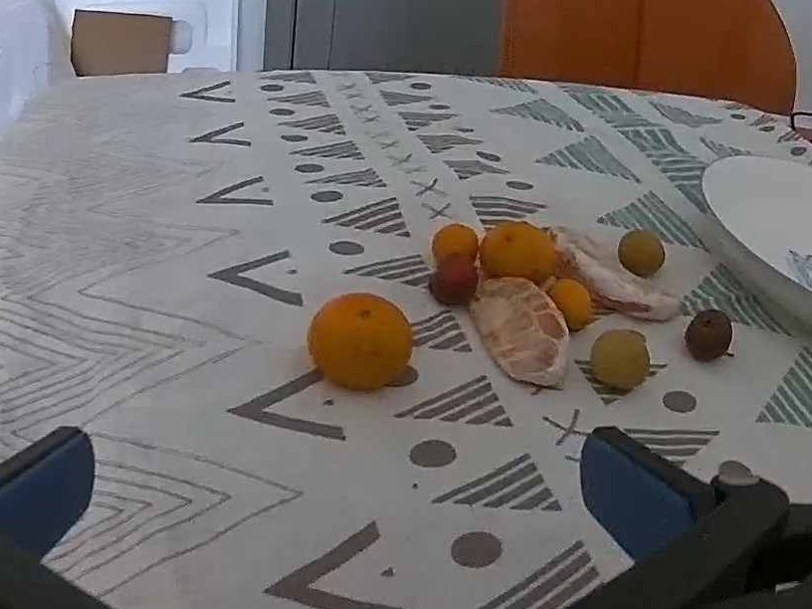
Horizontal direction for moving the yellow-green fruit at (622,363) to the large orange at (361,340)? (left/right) Left
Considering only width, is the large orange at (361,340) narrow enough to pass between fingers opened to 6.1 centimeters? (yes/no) Yes
